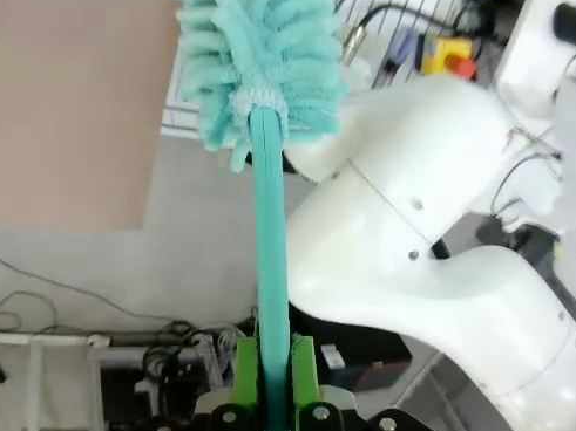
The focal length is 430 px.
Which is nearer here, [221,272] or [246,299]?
[221,272]

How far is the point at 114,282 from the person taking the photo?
164.8cm

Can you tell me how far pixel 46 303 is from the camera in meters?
1.597

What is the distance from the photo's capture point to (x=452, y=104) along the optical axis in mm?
307

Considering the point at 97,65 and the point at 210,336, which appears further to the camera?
the point at 210,336

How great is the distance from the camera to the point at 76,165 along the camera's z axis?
1.507 feet

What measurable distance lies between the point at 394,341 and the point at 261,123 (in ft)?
6.425

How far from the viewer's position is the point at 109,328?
178.0cm

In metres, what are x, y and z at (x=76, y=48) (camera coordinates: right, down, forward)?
(-0.217, -0.179, 0.385)

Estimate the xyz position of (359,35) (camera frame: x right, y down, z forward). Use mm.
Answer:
(106, -261, 577)

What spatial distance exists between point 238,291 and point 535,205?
1.377m

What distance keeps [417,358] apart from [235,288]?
5.889 ft

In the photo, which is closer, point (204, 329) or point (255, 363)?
point (255, 363)

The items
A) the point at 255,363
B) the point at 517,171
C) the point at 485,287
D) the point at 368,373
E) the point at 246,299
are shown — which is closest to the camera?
the point at 255,363

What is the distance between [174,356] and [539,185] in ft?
5.229

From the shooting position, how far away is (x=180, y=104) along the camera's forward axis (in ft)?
1.975

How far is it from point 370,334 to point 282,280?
73.65 inches

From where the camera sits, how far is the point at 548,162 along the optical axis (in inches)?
27.62

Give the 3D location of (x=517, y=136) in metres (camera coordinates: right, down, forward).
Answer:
(0.413, -0.146, 0.682)

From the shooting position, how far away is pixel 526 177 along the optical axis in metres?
0.761

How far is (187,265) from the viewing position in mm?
1708

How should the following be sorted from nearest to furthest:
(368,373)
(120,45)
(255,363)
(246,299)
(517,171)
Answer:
(255,363) → (120,45) → (517,171) → (368,373) → (246,299)

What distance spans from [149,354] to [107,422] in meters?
0.362
